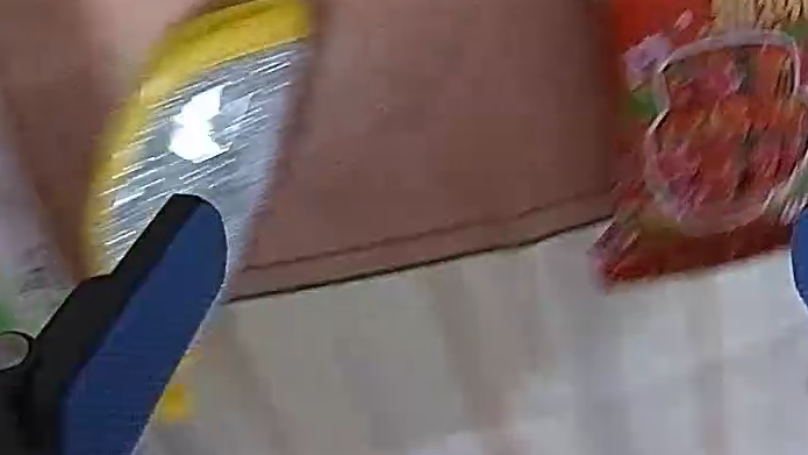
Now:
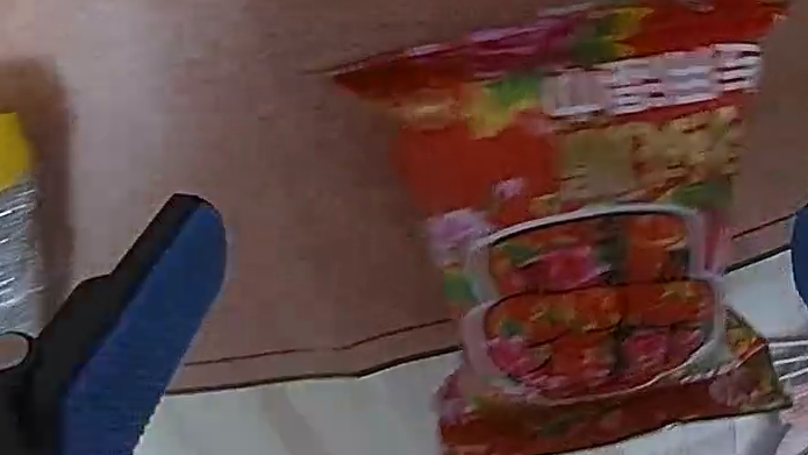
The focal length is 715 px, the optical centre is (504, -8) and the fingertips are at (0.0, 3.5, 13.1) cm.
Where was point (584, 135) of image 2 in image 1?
out of view
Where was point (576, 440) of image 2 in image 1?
[708, 260]
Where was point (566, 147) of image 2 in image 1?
out of view
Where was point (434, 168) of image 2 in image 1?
[633, 9]
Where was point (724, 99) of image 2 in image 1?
out of view
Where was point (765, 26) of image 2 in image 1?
out of view
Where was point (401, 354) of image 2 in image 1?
[562, 224]
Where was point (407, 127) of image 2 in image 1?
out of view
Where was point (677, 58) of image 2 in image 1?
out of view
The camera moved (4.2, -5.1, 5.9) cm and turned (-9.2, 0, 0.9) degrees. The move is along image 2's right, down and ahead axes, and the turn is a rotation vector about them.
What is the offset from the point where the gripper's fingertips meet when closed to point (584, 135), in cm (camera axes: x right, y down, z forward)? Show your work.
Same point in image 1: out of view, so can't triangulate
Depth ≈ 11.8 cm
Right of the camera = (x - centre x) × depth / focal length = (584 - 504) × 11.8 / 715 = 1.3 cm
Down from the camera = (y - centre y) × depth / focal length = (135 - (-8)) × 11.8 / 715 = 2.4 cm
Offset = (right, down, depth) - fingertips = (1.3, 2.4, 11.8) - (0.0, 3.5, 13.1) = (1.3, -1.1, -1.3) cm
Is that point where the fingertips would close? maybe
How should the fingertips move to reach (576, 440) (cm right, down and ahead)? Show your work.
Same point in image 1: (708, 260)
Lens distortion: too large to triangulate
Depth ≈ 13.3 cm
Right of the camera ≈ 1.6 cm
Down from the camera ≈ 9.7 cm
Offset = (right, down, depth) - fingertips = (1.6, 9.7, 13.3) - (0.0, 3.5, 13.1) = (1.6, 6.2, 0.2) cm
Is that point where the fingertips would close? no
